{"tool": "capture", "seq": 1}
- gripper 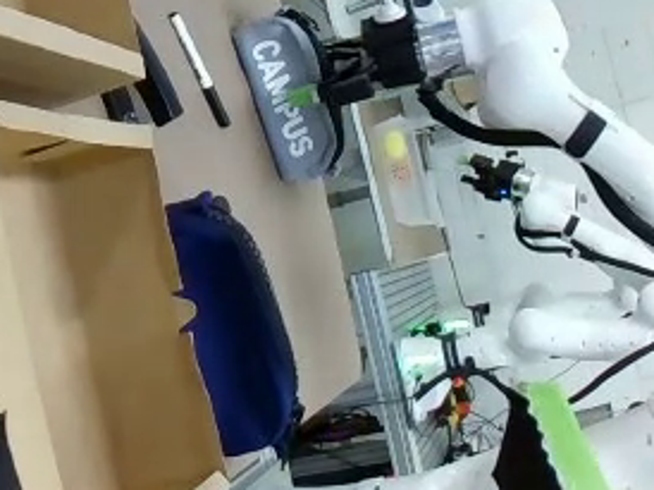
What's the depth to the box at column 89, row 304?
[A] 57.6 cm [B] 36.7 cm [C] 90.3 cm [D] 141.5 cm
[A] 57.6 cm

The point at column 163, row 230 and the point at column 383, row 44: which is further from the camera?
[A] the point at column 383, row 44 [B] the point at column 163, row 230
[A] the point at column 383, row 44

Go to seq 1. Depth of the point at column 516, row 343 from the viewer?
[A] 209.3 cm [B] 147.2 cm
[A] 209.3 cm

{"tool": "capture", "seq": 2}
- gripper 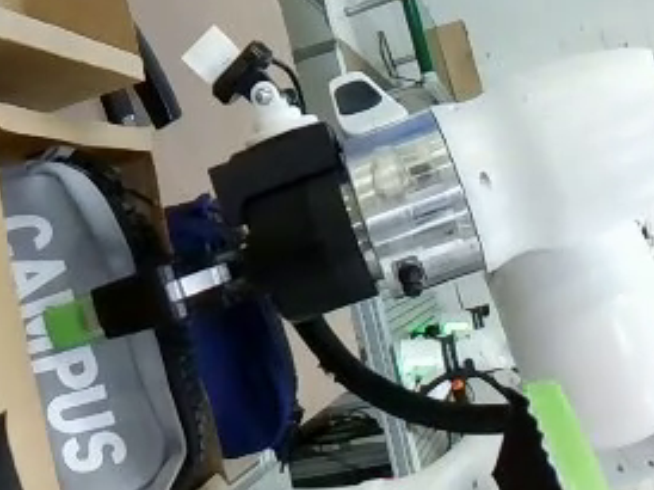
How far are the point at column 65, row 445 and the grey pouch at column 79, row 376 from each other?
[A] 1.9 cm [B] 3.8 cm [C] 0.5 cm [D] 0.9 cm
[B] 3.8 cm

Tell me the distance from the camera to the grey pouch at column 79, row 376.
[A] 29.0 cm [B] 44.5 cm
[B] 44.5 cm

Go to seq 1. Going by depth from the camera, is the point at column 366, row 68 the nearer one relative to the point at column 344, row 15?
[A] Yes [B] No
[A] Yes

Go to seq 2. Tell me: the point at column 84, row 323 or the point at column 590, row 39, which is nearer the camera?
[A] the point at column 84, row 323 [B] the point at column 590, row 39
[A] the point at column 84, row 323

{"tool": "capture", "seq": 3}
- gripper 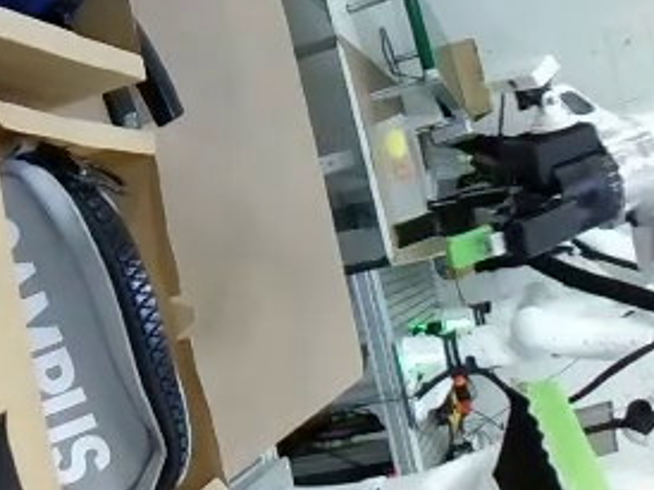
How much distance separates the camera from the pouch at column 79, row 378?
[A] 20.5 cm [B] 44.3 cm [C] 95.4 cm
[B] 44.3 cm

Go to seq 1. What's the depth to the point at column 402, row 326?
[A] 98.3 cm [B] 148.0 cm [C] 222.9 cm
[C] 222.9 cm

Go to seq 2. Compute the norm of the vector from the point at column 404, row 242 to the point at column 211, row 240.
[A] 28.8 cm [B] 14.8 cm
[A] 28.8 cm

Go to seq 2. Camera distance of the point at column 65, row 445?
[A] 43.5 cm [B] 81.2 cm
[A] 43.5 cm

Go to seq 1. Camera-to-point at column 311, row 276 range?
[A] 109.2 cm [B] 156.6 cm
[A] 109.2 cm

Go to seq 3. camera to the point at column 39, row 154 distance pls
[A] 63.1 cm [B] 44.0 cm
[B] 44.0 cm

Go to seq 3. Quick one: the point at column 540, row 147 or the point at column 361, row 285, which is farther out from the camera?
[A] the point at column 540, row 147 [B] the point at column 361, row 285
[B] the point at column 361, row 285

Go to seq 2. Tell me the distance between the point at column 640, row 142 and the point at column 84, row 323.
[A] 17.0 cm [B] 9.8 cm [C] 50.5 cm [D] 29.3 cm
[D] 29.3 cm

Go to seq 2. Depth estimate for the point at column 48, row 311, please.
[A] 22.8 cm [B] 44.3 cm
[B] 44.3 cm

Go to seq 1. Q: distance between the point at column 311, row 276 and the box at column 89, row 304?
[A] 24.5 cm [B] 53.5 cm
[B] 53.5 cm

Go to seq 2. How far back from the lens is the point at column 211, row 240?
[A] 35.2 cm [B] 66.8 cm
[B] 66.8 cm

